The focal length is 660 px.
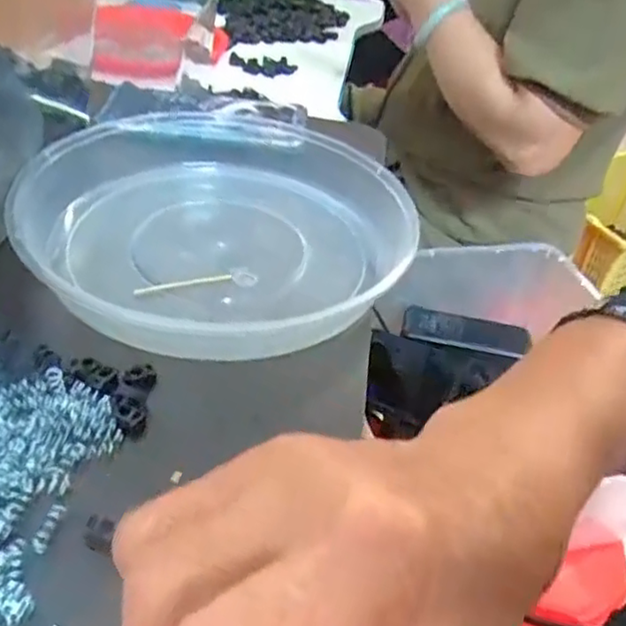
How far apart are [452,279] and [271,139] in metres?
0.317

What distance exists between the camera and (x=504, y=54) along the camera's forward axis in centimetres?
68.2

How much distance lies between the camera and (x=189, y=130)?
509 mm

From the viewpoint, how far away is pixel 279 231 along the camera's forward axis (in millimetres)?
442

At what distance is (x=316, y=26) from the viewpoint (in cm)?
109.6

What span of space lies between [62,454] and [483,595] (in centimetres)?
19.6

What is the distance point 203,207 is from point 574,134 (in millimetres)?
414

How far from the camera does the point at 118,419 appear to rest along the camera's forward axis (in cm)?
29.9

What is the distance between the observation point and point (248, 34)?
102.5cm

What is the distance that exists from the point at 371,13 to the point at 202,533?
1.215m

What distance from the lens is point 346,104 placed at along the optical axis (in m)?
1.108

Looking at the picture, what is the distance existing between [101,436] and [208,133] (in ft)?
0.961

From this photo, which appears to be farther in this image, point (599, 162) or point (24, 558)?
point (599, 162)

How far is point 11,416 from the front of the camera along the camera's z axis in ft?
0.948

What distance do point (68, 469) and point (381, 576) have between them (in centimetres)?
18.7

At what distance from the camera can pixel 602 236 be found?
5.134 feet

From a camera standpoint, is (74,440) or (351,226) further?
(351,226)

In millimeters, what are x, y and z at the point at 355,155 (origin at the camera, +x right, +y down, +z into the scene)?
(30, -111, 463)

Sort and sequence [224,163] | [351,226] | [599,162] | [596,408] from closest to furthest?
[596,408]
[351,226]
[224,163]
[599,162]

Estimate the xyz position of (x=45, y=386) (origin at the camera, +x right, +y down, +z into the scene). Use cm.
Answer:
(-12.3, 3.4, 30.3)

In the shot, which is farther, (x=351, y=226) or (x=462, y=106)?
(x=462, y=106)

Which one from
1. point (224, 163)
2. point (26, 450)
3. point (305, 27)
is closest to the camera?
point (26, 450)

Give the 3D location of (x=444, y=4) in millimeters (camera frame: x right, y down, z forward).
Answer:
(148, -346, 742)
